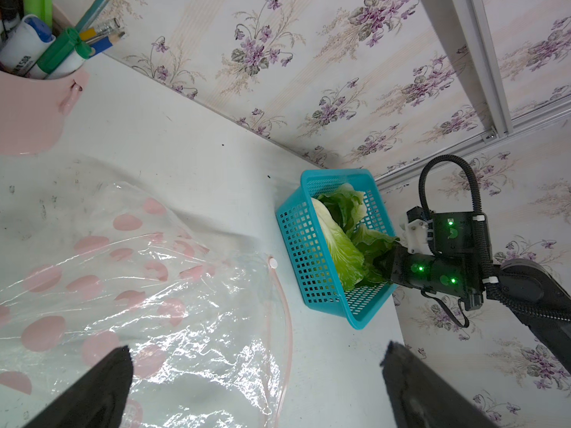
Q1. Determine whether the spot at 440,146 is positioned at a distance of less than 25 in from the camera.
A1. No.

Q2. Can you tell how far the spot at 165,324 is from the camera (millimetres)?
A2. 226 mm.

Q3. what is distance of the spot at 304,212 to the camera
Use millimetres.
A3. 462 mm.

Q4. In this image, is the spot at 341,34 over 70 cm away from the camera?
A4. No.

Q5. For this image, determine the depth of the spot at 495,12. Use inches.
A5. 18.6 in.

